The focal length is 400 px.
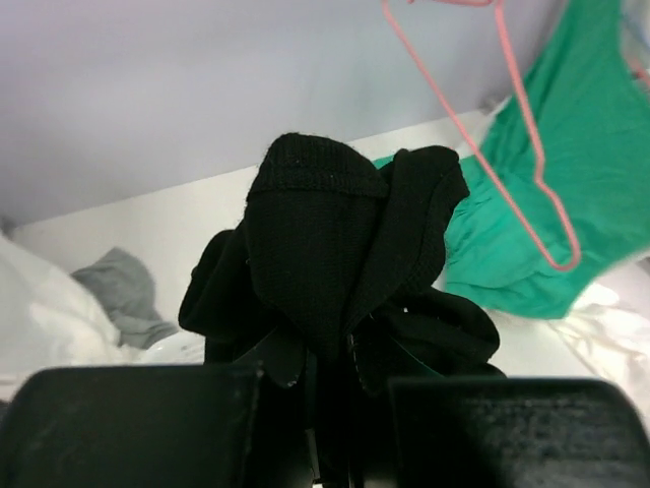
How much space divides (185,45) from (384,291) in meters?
0.592

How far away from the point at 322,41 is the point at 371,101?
171 mm

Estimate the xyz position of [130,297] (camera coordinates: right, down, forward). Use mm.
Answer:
(-311, 82, 614)

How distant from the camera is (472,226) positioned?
0.629 m

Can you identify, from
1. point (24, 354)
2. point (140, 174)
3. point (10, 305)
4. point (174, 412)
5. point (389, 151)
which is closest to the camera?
point (174, 412)

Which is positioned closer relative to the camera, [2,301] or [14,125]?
[2,301]

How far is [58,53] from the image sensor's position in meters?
0.515

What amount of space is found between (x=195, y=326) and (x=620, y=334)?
0.633 metres

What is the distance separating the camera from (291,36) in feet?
2.008

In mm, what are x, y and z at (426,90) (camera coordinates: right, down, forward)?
(194, -312, 802)

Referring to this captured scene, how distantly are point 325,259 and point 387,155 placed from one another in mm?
746

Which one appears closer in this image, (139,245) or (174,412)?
(174,412)

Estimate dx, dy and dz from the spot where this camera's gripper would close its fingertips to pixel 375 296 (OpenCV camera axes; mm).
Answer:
(11, -6, -46)

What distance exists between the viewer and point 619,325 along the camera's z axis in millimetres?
562

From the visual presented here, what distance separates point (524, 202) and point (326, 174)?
2.041 ft

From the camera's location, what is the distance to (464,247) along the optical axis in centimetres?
61.4

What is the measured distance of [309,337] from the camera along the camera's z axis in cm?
9.5

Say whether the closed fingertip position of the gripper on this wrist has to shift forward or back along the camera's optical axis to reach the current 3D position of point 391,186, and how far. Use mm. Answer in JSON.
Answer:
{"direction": "back", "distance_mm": 32}

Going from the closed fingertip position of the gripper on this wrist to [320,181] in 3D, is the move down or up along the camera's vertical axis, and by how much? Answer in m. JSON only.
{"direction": "up", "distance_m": 0.035}

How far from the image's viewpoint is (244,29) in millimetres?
578

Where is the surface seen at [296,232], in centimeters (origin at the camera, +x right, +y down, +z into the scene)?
(-0.9, -0.3, 10.0)

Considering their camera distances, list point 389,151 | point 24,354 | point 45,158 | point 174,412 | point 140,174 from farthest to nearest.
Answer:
1. point 389,151
2. point 140,174
3. point 45,158
4. point 24,354
5. point 174,412

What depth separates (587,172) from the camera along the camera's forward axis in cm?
55.0

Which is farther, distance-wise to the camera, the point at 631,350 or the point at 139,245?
the point at 139,245

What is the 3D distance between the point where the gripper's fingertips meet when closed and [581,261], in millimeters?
508

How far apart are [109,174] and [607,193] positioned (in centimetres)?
77.3

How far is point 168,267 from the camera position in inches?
25.93
